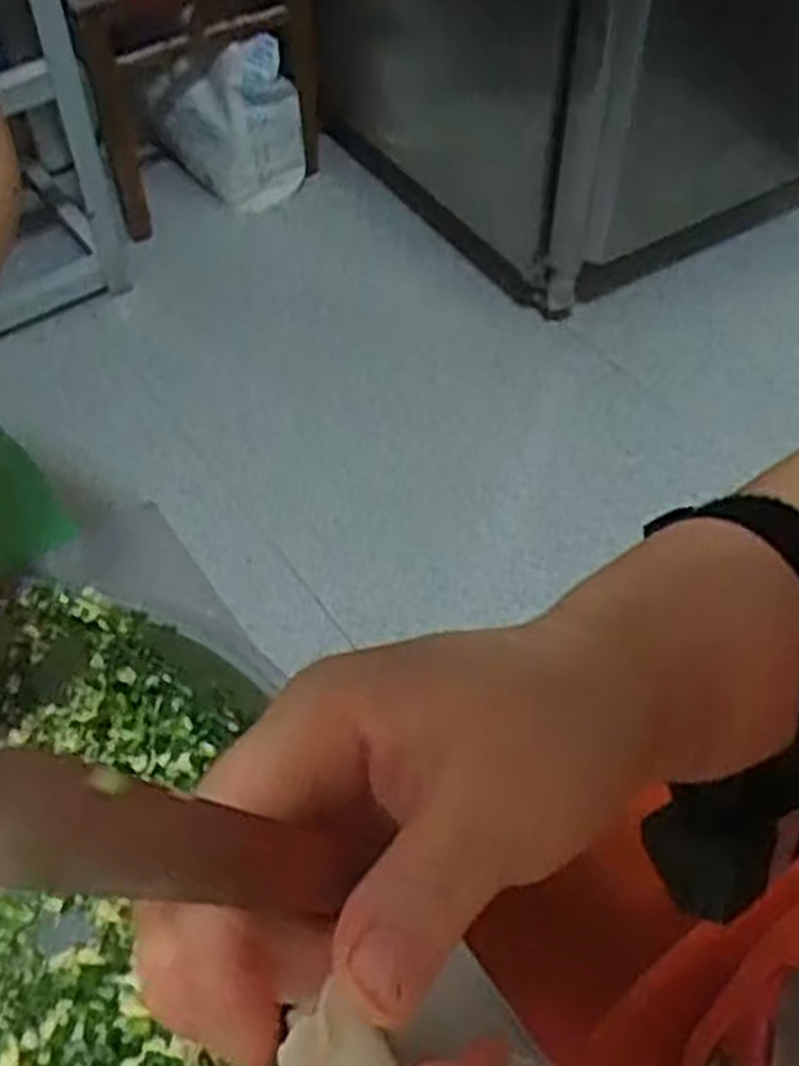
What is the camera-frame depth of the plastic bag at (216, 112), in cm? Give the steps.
Edge pixels: (217, 53), (271, 209)
Actual size across the view ≈ 26.9 cm
Apparent size = √((271 - 217)² + (209 - 53)²) = 165 px
Focal length ≈ 1040 px
Depth = focal length × actual size / apparent size = 1040 × 26.9 / 165 = 169.6 cm
